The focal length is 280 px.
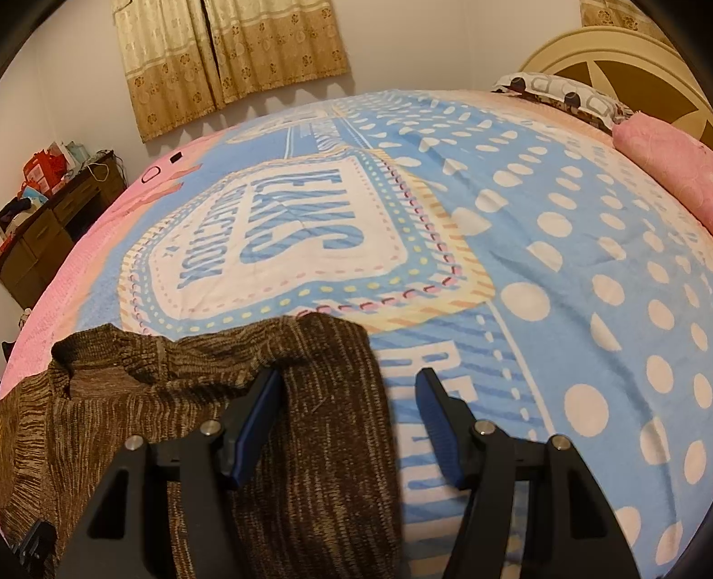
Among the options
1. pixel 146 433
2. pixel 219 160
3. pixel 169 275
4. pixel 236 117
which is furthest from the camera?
pixel 236 117

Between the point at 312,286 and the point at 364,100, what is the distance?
839 mm

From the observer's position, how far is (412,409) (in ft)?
0.362

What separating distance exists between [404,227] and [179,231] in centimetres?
24.3

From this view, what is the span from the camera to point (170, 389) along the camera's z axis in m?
0.113

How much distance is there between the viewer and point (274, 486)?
3.25 inches

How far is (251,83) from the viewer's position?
1311 millimetres

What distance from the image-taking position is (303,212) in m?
0.234

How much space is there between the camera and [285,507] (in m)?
0.076

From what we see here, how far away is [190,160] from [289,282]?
25.82 inches

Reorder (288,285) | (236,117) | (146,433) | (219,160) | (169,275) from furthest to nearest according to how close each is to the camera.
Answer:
1. (236,117)
2. (219,160)
3. (169,275)
4. (288,285)
5. (146,433)

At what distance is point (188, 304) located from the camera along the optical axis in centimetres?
17.5

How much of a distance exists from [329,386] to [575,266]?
0.586 feet

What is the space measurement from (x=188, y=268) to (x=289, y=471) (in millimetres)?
190

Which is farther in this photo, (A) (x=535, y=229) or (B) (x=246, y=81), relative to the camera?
(B) (x=246, y=81)

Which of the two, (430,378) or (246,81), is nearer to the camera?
(430,378)

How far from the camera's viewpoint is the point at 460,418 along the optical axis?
78 millimetres

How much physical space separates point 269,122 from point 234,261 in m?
0.721

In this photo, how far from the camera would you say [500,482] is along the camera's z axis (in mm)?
50

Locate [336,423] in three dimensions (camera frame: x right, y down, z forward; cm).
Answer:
(-0.8, 5.1, 9.6)

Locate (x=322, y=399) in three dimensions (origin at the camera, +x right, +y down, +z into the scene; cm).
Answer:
(-1.3, 4.4, 10.3)

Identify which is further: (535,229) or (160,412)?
(535,229)

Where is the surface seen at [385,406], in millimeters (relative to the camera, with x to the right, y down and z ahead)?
(11, 45, 100)
